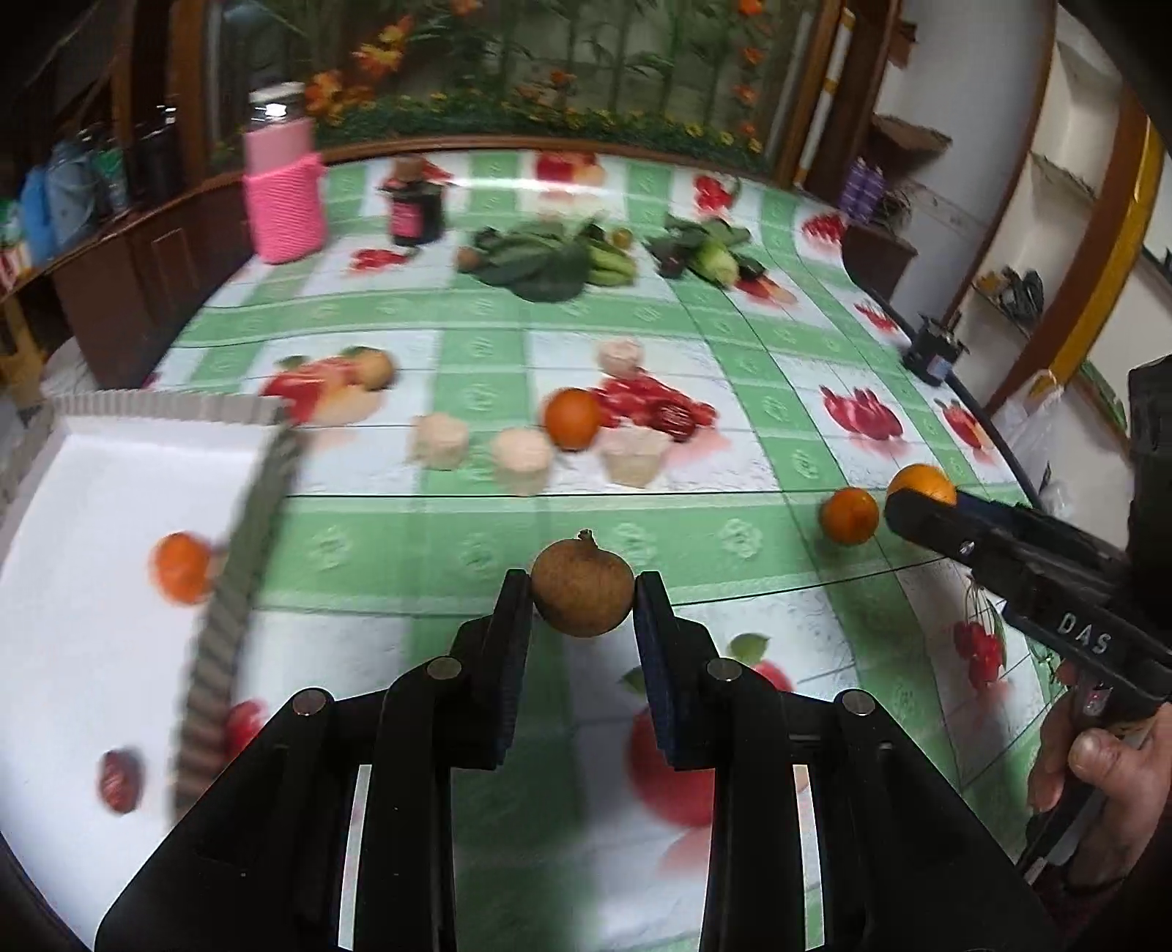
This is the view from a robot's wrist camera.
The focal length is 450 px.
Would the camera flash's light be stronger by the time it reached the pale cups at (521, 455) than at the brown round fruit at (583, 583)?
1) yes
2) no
2) no
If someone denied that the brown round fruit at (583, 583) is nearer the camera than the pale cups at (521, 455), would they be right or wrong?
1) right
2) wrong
2) wrong
